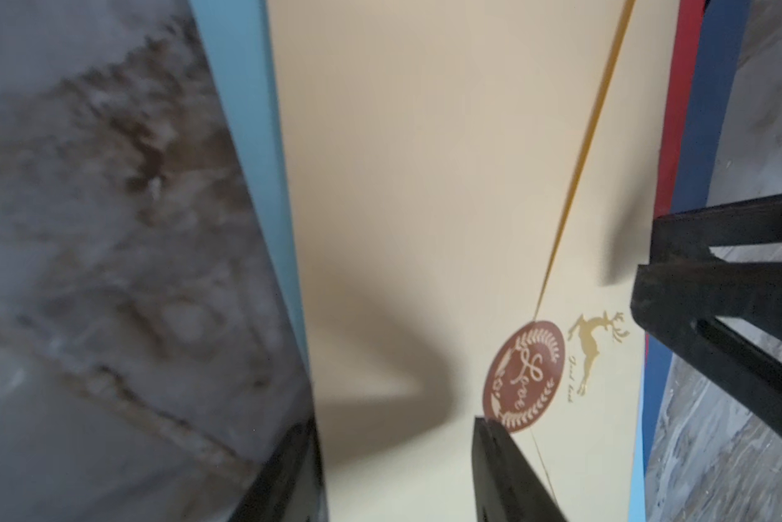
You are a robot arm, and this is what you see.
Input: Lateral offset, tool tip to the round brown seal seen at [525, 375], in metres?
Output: Right: 0.032 metres
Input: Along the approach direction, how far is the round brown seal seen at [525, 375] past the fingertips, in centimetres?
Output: ~1.3 centimetres
